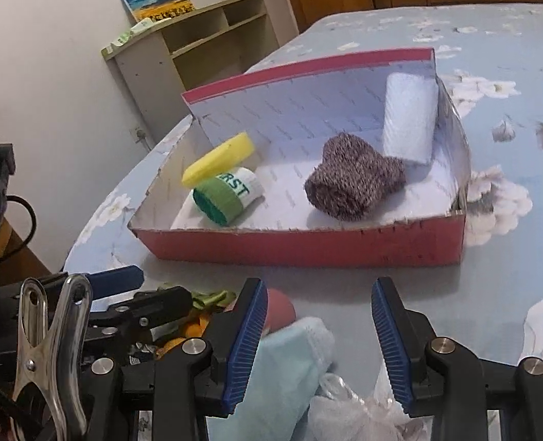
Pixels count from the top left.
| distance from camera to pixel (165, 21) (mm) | 1156 |
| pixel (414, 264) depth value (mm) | 193 |
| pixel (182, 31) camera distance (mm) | 1582 |
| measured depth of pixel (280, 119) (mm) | 333 |
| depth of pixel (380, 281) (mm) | 109 |
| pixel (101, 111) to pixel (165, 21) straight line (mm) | 533 |
